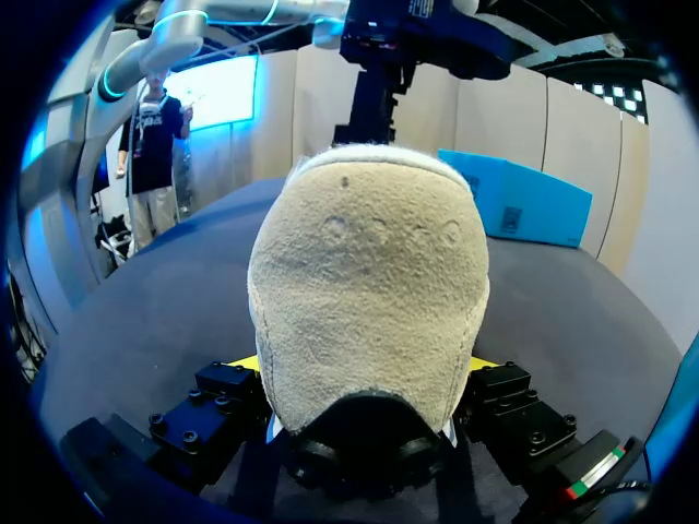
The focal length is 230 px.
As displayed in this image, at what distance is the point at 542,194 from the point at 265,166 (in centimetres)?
204.8

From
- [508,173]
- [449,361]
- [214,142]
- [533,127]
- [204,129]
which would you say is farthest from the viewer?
[214,142]

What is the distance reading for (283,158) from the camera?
1769mm

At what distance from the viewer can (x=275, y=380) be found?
6.1 centimetres

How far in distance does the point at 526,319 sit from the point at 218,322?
0.282 m

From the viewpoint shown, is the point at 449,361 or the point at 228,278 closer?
the point at 449,361

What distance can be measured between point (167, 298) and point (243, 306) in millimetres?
102

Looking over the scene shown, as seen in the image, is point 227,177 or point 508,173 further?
point 227,177

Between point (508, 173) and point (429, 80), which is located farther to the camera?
point (429, 80)

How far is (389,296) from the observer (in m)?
0.057

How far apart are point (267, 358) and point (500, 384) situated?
3.14 inches

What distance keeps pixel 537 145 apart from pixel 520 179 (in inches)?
68.84

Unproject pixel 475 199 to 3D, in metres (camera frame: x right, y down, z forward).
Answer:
(0.225, -0.141, 0.413)

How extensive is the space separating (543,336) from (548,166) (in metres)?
2.025

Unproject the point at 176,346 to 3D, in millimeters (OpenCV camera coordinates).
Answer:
(-151, 62, 131)

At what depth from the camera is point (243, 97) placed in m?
1.343

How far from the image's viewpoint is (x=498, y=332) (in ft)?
0.550

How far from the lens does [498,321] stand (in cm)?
18.0

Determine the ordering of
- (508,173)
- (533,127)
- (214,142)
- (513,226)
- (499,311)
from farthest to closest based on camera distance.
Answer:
(214,142) > (533,127) > (513,226) > (508,173) > (499,311)

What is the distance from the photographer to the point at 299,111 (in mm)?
1556

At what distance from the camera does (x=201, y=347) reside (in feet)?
0.447

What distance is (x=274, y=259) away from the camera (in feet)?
0.197

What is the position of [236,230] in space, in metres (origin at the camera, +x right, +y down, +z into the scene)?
(-0.213, -0.063, 0.338)
